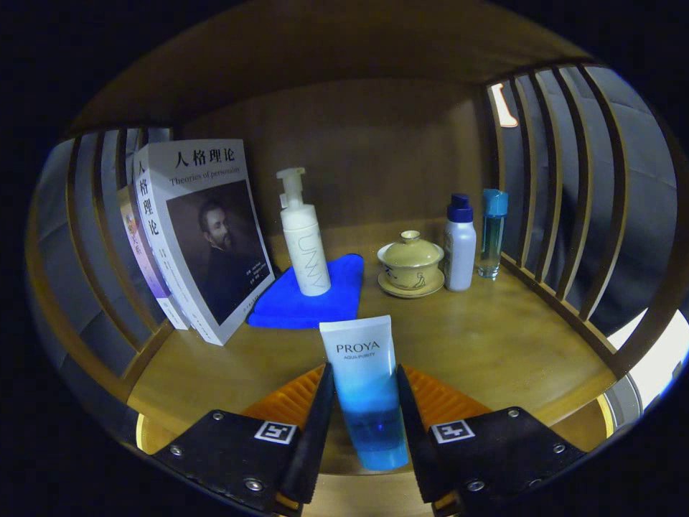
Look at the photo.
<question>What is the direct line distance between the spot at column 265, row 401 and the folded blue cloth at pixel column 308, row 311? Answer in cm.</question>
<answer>about 17.5 cm</answer>
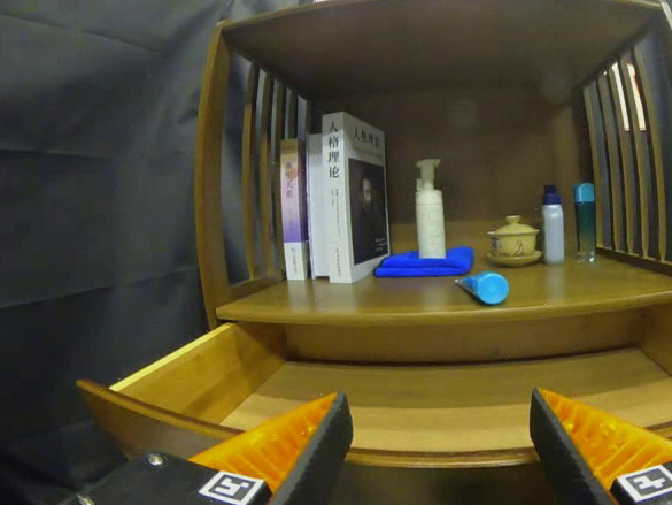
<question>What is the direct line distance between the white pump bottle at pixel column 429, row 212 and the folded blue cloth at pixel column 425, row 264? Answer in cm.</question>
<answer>about 9.8 cm</answer>
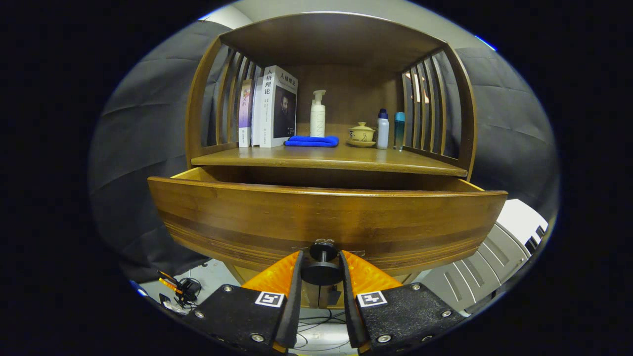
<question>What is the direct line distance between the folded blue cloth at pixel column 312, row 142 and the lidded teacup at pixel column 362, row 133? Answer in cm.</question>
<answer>about 14.3 cm</answer>
